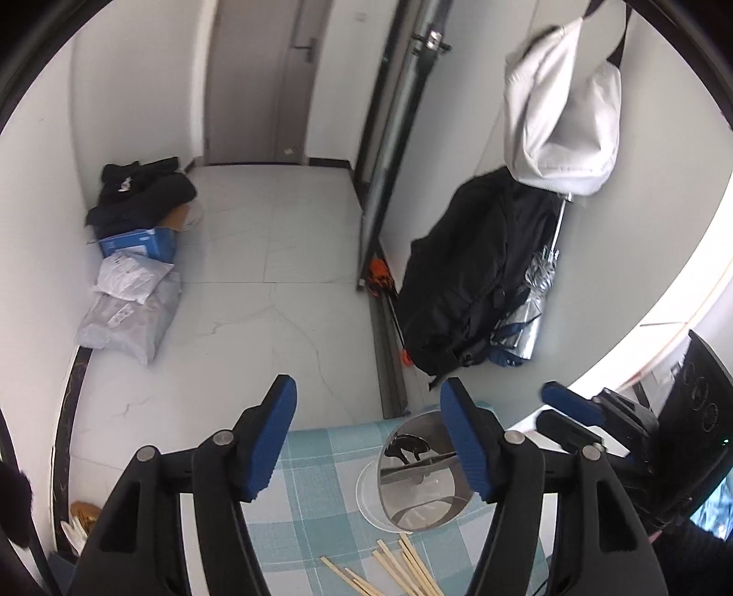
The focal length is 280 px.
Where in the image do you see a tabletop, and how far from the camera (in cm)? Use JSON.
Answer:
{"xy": [316, 500], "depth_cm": 30.3}

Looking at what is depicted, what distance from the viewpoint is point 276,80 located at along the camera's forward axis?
57.25 inches

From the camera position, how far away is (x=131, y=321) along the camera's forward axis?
2.272 ft

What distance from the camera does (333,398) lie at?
0.846 metres

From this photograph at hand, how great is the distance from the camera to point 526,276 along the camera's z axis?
41.2 centimetres

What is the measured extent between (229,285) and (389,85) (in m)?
1.478

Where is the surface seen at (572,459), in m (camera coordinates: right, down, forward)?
(0.072, 0.051, 0.069)

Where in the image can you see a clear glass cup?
(412, 477)

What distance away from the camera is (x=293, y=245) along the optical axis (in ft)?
4.300

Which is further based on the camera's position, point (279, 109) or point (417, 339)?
point (279, 109)

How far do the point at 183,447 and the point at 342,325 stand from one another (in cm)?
69.8

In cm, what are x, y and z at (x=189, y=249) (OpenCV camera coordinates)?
(-84.9, -30.7, 114.4)

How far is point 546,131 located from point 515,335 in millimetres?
326

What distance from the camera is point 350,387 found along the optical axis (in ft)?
2.904

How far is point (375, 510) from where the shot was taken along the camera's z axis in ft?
0.868

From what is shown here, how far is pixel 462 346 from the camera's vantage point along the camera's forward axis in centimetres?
50.2

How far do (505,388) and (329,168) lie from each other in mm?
2146

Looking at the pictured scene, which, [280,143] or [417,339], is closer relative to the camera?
[417,339]

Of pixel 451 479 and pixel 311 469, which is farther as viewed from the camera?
pixel 311 469
